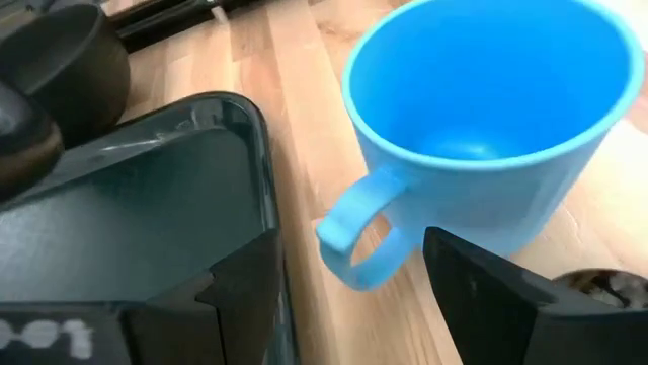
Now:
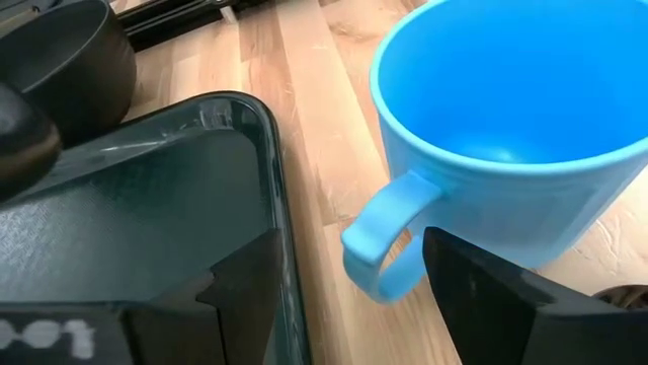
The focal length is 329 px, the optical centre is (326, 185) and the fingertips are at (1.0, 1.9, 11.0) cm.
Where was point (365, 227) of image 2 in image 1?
[336, 220]
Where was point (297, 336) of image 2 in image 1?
[285, 330]
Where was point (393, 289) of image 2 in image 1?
[373, 277]
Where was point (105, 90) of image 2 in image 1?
[101, 93]
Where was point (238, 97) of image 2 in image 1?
[229, 97]
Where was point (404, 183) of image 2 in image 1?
[373, 179]
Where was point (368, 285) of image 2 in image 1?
[344, 273]
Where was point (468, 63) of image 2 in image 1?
[440, 62]
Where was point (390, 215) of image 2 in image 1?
[360, 208]
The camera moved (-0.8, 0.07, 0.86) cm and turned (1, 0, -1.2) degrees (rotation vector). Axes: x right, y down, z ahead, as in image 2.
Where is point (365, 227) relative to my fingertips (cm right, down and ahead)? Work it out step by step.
In image 1: (336, 220)
Lens distortion: small
Without the rotation = (336, 220) rotated by (-1, 0, 1.2) degrees = (335, 226)
Disparity in x = 335 − 365 = -30 px
Pixels from centre = 335 − 326 = 9 px
Depth = (focal length × move right − pixels from centre × move ahead) ÷ disparity = (329 × (-0.8) − 9 × 0.86) ÷ (-30) = (-263.2 − 7.74) ÷ (-30) = -270.94 ÷ (-30) = 9.0 cm
Right of the camera = (x − centre x) × depth ÷ focal length = (365 − 326) × 9.0 ÷ 329 = 1.1 cm
Down from the camera = (y − centre y) × depth ÷ focal length = (227 − 185) × 9.0 ÷ 329 = 1.1 cm
From the fingertips = (right, down, depth) − fingertips = (1.1, 1.1, 9.0) − (1.0, 1.9, 11.0) = (0.1, -0.8, -2.0) cm
Would the fingertips close on that exact spot? maybe
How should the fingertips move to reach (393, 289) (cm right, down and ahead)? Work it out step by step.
In image 1: (373, 277)
Lens distortion: small
Without the rotation = (373, 277) rotated by (-1, 0, 1.2) degrees = (371, 284)
Disparity in x = 371 − 393 = -22 px
Pixels from centre = 371 − 326 = 45 px
Depth = (focal length × move right − pixels from centre × move ahead) ÷ disparity = (329 × (-0.8) − 45 × 0.86) ÷ (-22) = (-263.2 − 38.7) ÷ (-22) = -301.9 ÷ (-22) = 13.7 cm
Right of the camera = (x − centre x) × depth ÷ focal length = (393 − 326) × 13.7 ÷ 329 = 2.8 cm
Down from the camera = (y − centre y) × depth ÷ focal length = (289 − 185) × 13.7 ÷ 329 = 4.3 cm
From the fingertips = (right, down, depth) − fingertips = (2.8, 4.3, 13.7) − (1.0, 1.9, 11.0) = (1.8, 2.4, 2.7) cm
Would the fingertips close on that exact spot? no
